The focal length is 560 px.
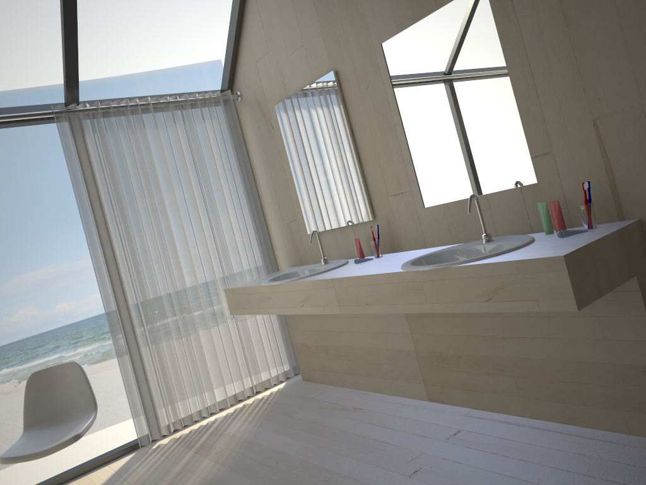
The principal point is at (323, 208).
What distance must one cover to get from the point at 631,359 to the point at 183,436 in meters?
2.52

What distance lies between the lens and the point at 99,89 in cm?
1324

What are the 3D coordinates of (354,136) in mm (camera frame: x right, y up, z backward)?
(179, 406, -3141)

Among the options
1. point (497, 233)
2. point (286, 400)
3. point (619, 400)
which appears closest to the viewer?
point (619, 400)

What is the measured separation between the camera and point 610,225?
206cm

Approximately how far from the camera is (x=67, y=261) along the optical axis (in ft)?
41.2

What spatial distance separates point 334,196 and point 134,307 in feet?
4.55

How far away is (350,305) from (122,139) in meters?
1.89

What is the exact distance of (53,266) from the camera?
12.4m

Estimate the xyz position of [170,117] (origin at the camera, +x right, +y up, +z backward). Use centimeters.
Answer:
(-101, 60, -370)

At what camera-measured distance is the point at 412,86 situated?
2.74m

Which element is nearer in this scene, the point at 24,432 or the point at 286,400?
the point at 24,432

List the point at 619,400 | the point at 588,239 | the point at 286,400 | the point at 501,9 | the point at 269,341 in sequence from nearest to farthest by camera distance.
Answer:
the point at 588,239
the point at 619,400
the point at 501,9
the point at 286,400
the point at 269,341

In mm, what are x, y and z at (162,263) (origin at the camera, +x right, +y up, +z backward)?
(-1009, -343, -3510)

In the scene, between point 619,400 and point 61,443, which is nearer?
point 619,400

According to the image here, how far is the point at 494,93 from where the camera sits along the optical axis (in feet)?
7.84

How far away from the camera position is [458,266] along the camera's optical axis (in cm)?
204

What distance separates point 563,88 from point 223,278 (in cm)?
242

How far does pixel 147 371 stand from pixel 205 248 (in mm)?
834

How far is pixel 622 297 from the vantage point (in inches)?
78.3

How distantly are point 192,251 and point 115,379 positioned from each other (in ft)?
34.3

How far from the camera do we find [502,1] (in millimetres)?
2272

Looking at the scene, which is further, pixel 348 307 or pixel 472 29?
pixel 348 307
